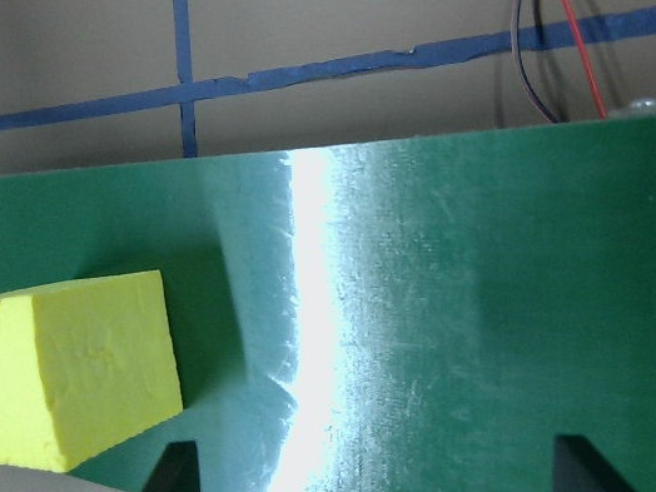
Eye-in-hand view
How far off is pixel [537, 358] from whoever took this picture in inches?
7.0

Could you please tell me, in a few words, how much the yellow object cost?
Sorry, the photo can't show that.

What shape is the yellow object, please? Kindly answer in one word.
Cube

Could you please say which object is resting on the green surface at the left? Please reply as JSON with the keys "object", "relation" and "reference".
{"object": "yellow block", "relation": "on", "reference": "green surface"}

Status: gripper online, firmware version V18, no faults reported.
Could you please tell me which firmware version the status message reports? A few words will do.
Firmware version V18.

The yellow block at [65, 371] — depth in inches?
8.1

